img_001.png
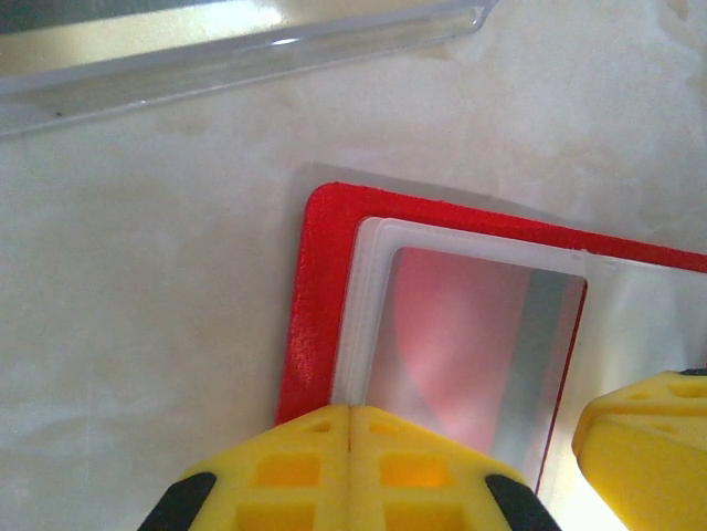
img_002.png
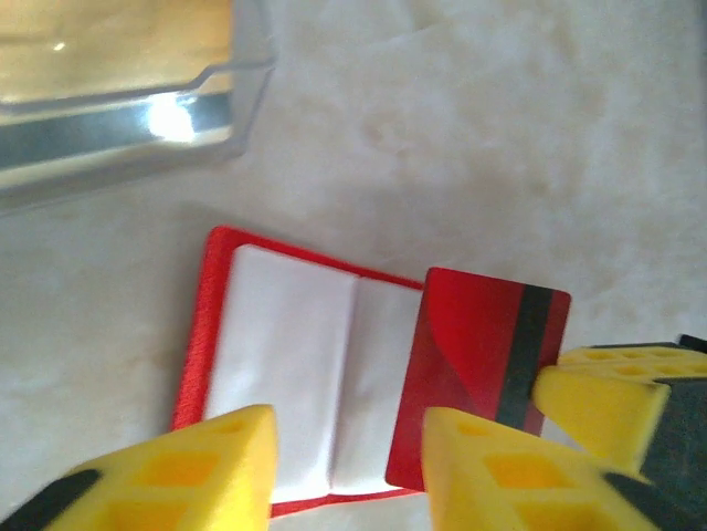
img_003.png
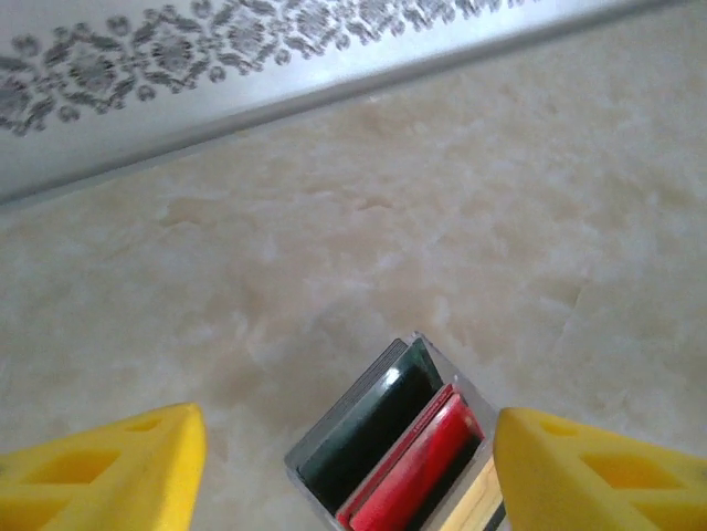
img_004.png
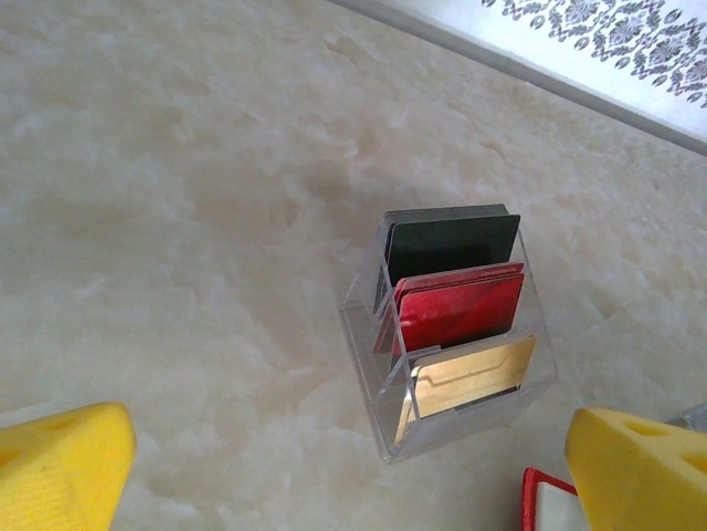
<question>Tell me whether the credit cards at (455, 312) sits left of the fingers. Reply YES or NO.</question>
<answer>NO.</answer>
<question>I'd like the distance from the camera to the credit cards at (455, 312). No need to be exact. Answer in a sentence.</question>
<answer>The camera is separated from the credit cards at (455, 312) by 24 cm.</answer>
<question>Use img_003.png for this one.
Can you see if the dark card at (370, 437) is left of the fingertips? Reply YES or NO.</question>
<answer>NO.</answer>
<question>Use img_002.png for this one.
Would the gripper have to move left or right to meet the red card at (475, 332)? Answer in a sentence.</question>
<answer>Aligning the TCP with the red card at (475, 332) requires a shift to the right.</answer>
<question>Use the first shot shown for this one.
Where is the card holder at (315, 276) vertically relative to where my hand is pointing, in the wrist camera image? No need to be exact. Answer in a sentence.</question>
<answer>In the eye-in-hand camera, the up/down gap between the gripper's aim and the card holder at (315, 276) is 3 cm up.</answer>
